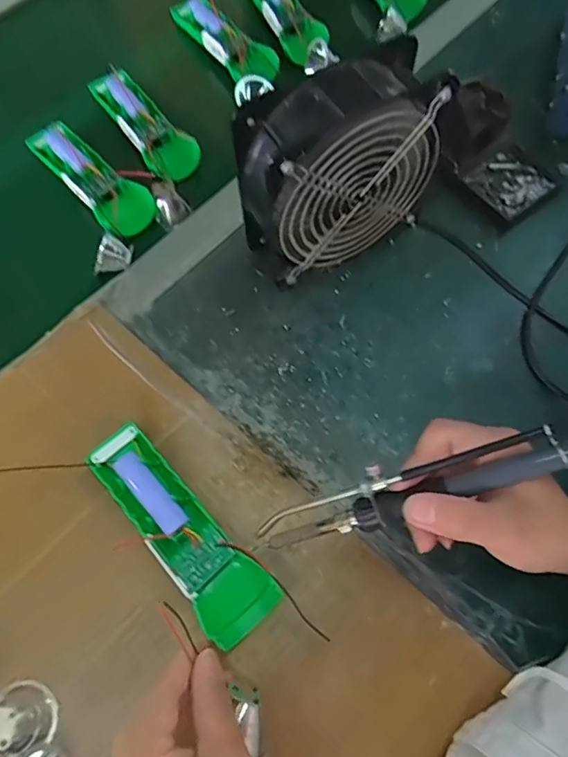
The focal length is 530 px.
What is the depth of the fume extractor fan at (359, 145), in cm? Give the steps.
Edges: (237, 179), (459, 84)
Real size ≈ 18.4 cm
Size in pixels = √((459 - 237)² + (179 - 84)²) = 241 px
Depth = focal length × real size / size in pixels = 530 × 18.4 / 241 = 40.5 cm
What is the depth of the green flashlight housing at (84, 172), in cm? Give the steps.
Edges: (43, 128), (145, 230)
Real size ≈ 13.1 cm
Size in pixels = √((145 - 43)² + (230 - 128)²) = 144 px
Depth = focal length × real size / size in pixels = 530 × 13.1 / 144 = 48.2 cm
